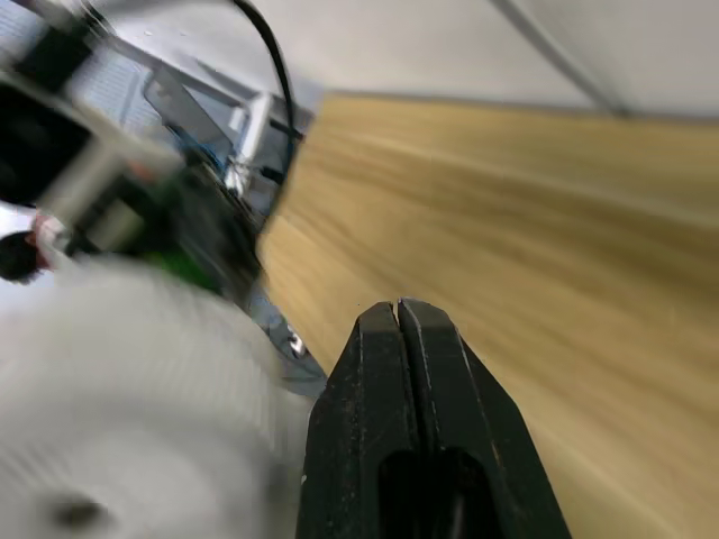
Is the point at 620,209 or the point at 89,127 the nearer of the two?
the point at 89,127

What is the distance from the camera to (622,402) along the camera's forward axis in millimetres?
218

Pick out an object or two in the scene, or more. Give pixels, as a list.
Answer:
- blurred heater (114, 427)

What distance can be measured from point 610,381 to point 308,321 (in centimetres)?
30.8

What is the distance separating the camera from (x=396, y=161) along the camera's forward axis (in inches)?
16.98

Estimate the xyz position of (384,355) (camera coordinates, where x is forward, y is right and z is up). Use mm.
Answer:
(72, 4, -14)

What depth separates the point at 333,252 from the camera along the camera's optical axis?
470mm

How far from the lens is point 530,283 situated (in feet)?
0.910

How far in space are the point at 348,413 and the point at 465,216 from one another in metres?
0.293

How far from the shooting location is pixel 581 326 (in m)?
0.245

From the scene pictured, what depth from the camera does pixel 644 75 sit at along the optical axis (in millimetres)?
243

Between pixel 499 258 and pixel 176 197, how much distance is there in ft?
0.709

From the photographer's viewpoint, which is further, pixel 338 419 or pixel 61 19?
pixel 61 19

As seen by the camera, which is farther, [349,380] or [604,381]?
[604,381]

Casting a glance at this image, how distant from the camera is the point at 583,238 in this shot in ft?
0.850

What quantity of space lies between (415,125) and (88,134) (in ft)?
1.066

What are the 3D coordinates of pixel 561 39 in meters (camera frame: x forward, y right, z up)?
(0.249, 0.117, 0.134)

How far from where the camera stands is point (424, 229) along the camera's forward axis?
1.213 ft
